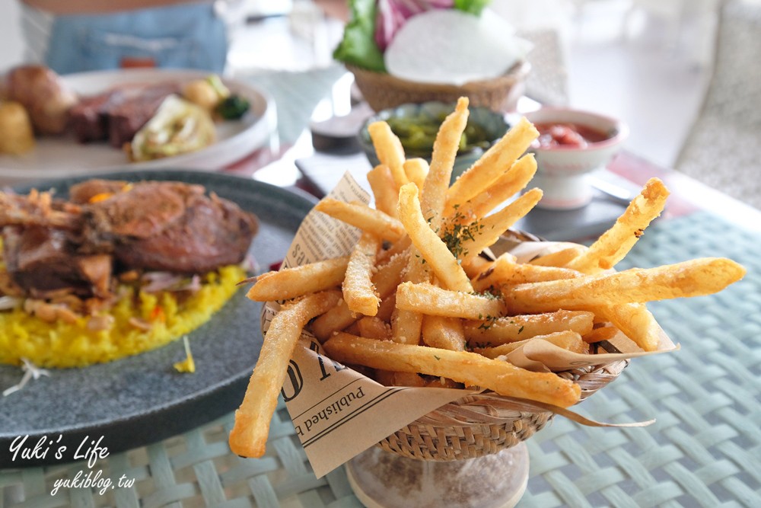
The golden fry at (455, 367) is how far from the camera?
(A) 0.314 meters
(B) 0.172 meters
A
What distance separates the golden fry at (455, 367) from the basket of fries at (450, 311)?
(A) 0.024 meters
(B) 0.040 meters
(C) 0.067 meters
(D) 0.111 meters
A
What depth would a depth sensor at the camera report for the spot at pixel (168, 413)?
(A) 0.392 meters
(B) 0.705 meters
A
